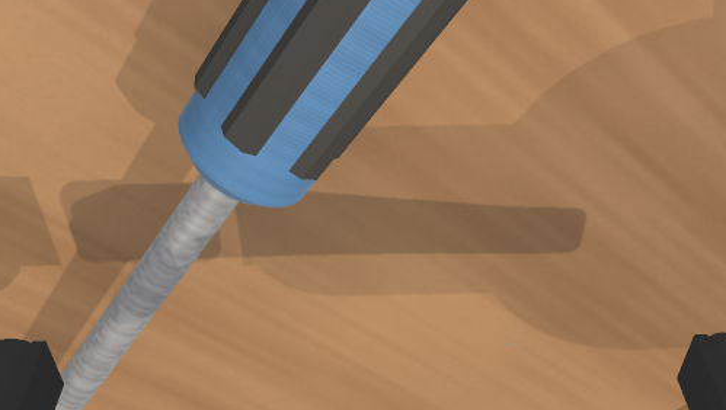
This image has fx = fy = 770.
1. Less than 2.6 inches from the camera: is that where the screwdriver at pixel <301, 79> is?
Options: Yes | No
No
2. Depth-wise, the point at <250, 29> or the point at <285, 211>: which comes first?
Options: the point at <250, 29> | the point at <285, 211>
the point at <250, 29>
3. How big is the depth gap between the point at <63, 247> and the point at <312, 13>?
Options: 0.9 inches | 0.4 inches | 1.9 inches
1.9 inches
4. Q: distance between the screwdriver at pixel <301, 79> and the point at <63, 247>?
Options: 2.7 inches | 5.4 inches
2.7 inches
